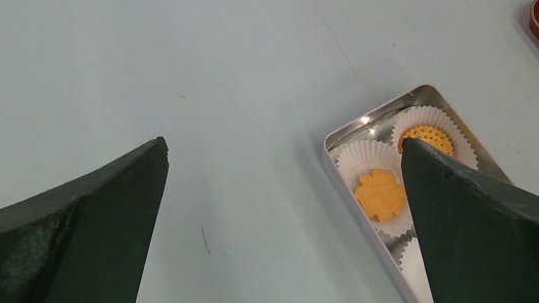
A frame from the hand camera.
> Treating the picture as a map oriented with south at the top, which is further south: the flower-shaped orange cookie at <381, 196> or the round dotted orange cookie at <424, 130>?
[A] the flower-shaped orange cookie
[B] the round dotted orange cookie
B
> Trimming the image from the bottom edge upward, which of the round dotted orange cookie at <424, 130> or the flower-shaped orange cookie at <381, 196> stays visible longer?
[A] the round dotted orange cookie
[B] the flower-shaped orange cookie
A
